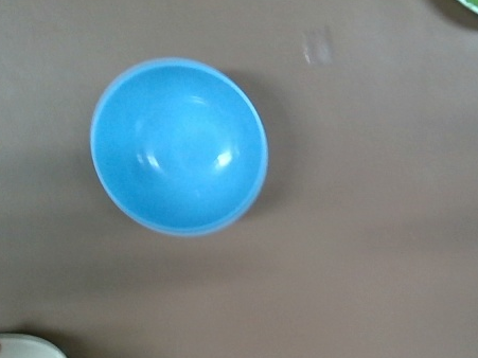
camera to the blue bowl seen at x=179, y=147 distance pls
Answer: About 14.4 inches.
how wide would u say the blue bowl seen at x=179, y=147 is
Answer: I'd say 5.4 inches.
